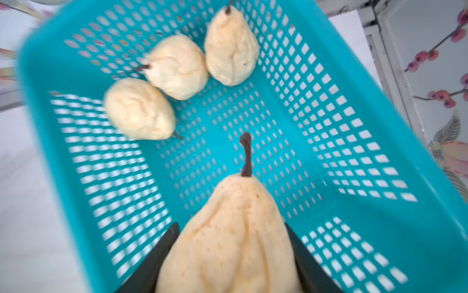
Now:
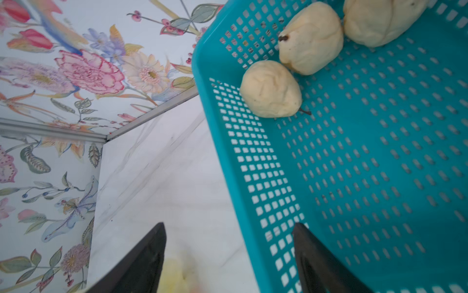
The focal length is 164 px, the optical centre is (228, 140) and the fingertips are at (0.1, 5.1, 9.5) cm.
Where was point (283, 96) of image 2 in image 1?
[153, 121]
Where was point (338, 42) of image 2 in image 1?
[201, 78]
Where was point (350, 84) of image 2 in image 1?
[215, 112]
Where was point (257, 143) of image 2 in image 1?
[127, 171]
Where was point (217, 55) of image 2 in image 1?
[65, 60]
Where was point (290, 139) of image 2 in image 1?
[169, 160]
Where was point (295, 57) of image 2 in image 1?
[161, 86]
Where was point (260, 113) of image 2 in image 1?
[133, 136]
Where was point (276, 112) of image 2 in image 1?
[149, 136]
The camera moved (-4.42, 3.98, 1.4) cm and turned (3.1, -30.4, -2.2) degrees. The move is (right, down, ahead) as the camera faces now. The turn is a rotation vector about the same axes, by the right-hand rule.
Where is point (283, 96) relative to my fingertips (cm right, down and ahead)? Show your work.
Same point in image 1: (153, 121)
Lens distortion: small
Without the rotation = (153, 121) rotated by (-3.1, 30.4, 2.2) degrees = (245, 130)
Parallax in x = 245 - 283 = -38 px
Pixels from centre = 245 - 228 = 17 px
Depth = (focal length * move right - pixels from centre * move ahead) / parallax = (164 * (-4.42) - 17 * 1.4) / (-38) = (-724.88 - 23.8) / (-38) = -748.68 / (-38) = 19.7 cm
Right of the camera ~ 6.6 cm
Down from the camera ~ -5.0 cm
From the fingertips = (right, down, depth) - fingertips = (6.6, -5.0, 19.7) - (0.1, 5.1, 9.5) = (6.5, -10.1, 10.2) cm
Between the fingers? no
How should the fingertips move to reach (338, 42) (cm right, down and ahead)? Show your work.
Same point in image 1: (201, 78)
Lens distortion: small
Without the rotation = (201, 78) rotated by (-3.1, 30.4, 2.2) degrees = (293, 85)
Parallax in x = 293 - 338 = -45 px
Pixels from centre = 293 - 228 = 65 px
Depth = (focal length * move right - pixels from centre * move ahead) / parallax = (164 * (-4.42) - 65 * 1.4) / (-45) = (-724.88 - 91) / (-45) = -815.88 / (-45) = 18.1 cm
Right of the camera ~ 12.2 cm
Down from the camera ~ -10.1 cm
From the fingertips = (right, down, depth) - fingertips = (12.2, -10.1, 18.1) - (0.1, 5.1, 9.5) = (12.1, -15.2, 8.6) cm
Between the fingers? no
